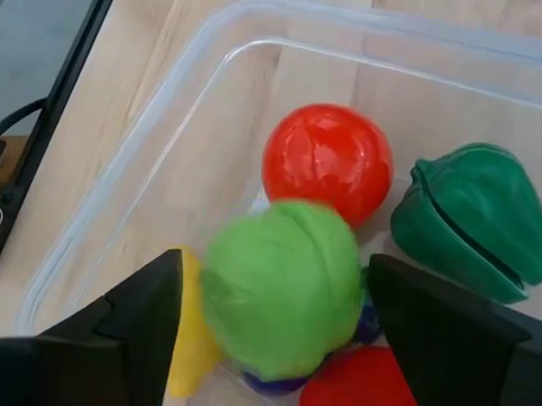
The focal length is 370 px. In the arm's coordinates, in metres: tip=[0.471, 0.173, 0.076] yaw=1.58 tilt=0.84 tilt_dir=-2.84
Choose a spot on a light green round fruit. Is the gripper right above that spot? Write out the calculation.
Light green round fruit: at (276, 294)
Spot straight below the gripper: (274, 266)
Error right in the image ~ 0.002 m
Error up in the image ~ -0.009 m
Image right, in the arm's axes = (cos(yaw), sin(yaw)) = (cos(1.58), sin(1.58)) = (-0.009, 1.000)
Image up, in the arm's axes = (-sin(yaw), cos(yaw)) = (-1.000, -0.009)
Move = error right * image right + error up * image up = 0.002 * (-0.009, 1.000) + (-0.009) * (-1.000, -0.009) = (0.009, 0.002) m
Target = tip + move = (0.471, 0.173) + (0.009, 0.002) = (0.480, 0.175) m
Distance to move = sqrt(0.009**2 + 0.002**2) = 0.009 m
Lined up (within 0.02 m)? 0.009 < 0.02, so yes
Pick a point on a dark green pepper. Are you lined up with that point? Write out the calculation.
Dark green pepper: at (474, 220)
Spot straight below the gripper: (274, 266)
Error right in the image ~ 0.061 m
Error up in the image ~ 0.016 m
Image right, in the arm's axes = (cos(yaw), sin(yaw)) = (cos(1.58), sin(1.58)) = (-0.009, 1.000)
Image up, in the arm's axes = (-sin(yaw), cos(yaw)) = (-1.000, -0.009)
Move = error right * image right + error up * image up = 0.061 * (-0.009, 1.000) + 0.016 * (-1.000, -0.009) = (-0.017, 0.061) m
Target = tip + move = (0.471, 0.173) + (-0.017, 0.061) = (0.454, 0.234) m
Distance to move = sqrt((-0.017)**2 + 0.061**2) = 0.063 m
Lined up (within 0.02 m)? 0.063 >= 0.02, so no
